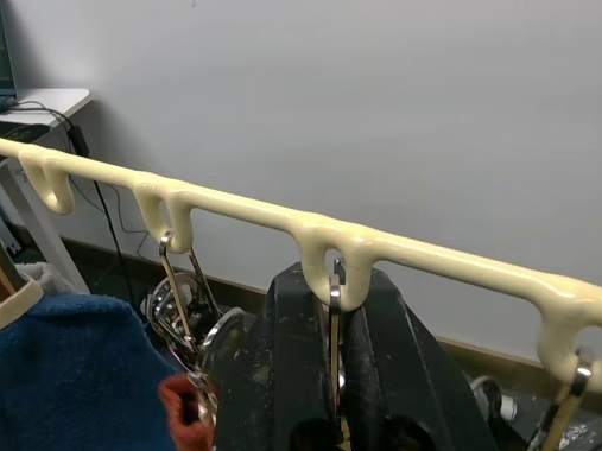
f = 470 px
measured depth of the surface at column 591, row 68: 60.1cm
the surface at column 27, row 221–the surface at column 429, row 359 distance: 105.5cm
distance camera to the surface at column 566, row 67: 61.1cm
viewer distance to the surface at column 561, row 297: 7.0cm
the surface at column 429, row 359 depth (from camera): 6.9cm
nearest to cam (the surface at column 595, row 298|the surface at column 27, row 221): the surface at column 595, row 298
